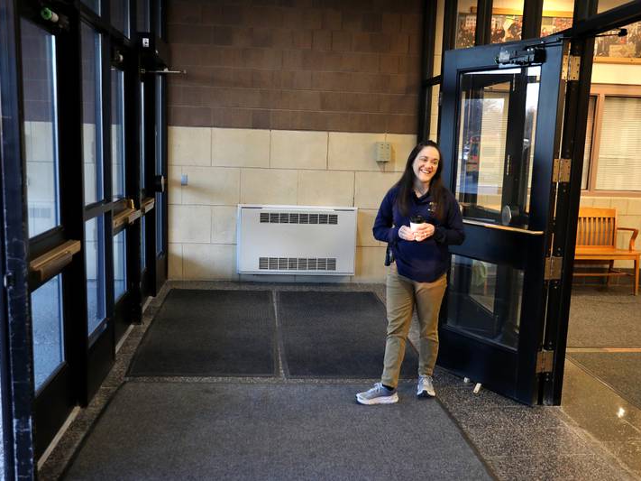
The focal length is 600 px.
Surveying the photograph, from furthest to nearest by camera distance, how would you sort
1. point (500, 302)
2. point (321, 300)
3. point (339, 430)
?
point (321, 300) > point (500, 302) > point (339, 430)

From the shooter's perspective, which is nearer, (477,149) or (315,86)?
(477,149)

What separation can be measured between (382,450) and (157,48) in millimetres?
3416

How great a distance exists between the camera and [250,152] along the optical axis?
19.5ft

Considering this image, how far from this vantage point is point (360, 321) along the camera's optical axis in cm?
490

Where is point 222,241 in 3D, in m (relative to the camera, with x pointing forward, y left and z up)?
(6.04, 0.98, -0.01)

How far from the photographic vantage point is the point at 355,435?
9.62 ft

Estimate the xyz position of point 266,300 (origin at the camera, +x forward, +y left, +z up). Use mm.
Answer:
(5423, 486, -542)

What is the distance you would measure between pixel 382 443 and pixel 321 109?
3849 mm

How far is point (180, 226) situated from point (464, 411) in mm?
3627

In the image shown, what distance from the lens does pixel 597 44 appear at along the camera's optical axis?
6.01 metres

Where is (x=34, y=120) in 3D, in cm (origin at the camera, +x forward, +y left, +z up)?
(256, 122, 51)

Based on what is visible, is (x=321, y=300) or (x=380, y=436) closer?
(x=380, y=436)

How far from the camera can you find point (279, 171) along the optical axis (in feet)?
19.7

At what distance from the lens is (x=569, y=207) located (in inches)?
126

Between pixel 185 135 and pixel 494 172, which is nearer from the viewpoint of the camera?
pixel 494 172

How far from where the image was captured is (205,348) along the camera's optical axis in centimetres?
407

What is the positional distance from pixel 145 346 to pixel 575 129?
2.96 metres

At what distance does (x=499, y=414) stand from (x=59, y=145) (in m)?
2.61

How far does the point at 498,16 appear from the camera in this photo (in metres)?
4.19

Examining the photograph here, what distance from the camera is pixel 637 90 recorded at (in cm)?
639

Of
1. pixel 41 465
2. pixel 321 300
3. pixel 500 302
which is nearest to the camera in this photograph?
pixel 41 465

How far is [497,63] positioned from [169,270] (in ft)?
12.7
